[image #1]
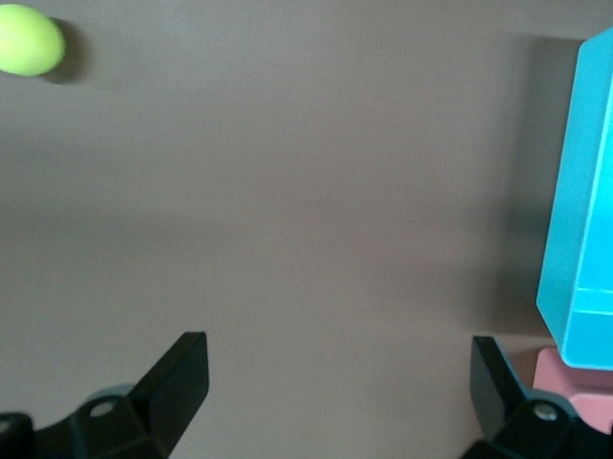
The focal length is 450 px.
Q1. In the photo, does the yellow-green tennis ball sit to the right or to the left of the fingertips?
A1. Left

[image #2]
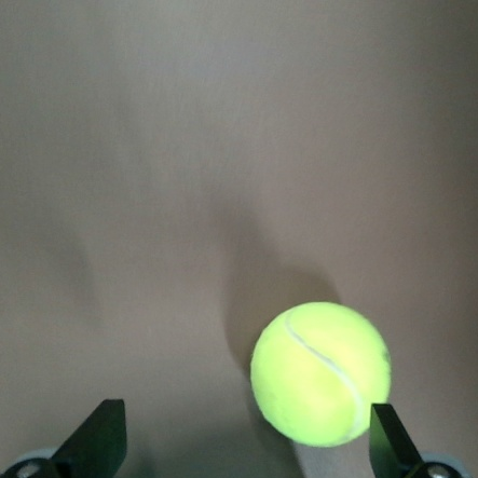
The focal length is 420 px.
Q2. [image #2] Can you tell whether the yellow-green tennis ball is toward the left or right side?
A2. Right

